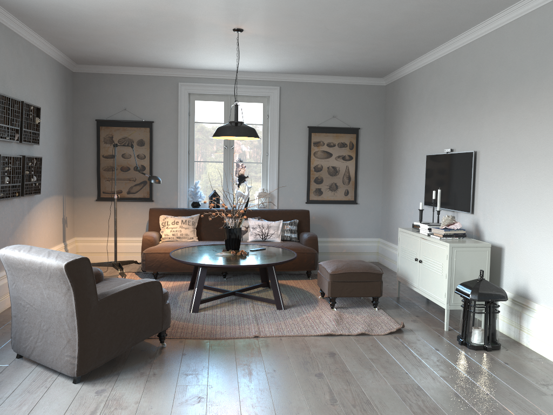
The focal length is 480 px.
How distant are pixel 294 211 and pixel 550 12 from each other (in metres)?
3.77

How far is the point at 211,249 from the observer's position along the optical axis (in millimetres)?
5122

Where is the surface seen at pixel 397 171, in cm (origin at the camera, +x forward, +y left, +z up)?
(663, -168, 45)

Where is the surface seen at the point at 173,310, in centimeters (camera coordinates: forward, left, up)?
(450, 97, -100)

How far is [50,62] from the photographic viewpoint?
225 inches

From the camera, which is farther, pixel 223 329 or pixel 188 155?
pixel 188 155

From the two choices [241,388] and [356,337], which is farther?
[356,337]

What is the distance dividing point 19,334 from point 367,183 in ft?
17.0

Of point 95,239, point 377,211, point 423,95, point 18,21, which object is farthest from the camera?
point 377,211

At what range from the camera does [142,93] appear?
673cm

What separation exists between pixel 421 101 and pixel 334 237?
2387 millimetres

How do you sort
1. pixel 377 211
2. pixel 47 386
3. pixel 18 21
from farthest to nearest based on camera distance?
pixel 377 211 → pixel 18 21 → pixel 47 386

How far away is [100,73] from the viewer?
664 centimetres

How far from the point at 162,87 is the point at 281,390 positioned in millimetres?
5004

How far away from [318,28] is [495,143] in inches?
78.1

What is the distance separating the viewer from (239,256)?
4.77 metres

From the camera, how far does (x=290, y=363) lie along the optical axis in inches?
131

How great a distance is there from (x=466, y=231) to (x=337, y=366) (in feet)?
7.38

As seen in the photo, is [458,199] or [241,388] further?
[458,199]

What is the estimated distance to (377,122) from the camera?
7169 millimetres

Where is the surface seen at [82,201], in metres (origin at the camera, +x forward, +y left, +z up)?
(6.73, 2.72, 0.04)

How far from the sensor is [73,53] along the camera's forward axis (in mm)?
5891

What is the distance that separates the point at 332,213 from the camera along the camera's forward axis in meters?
7.18
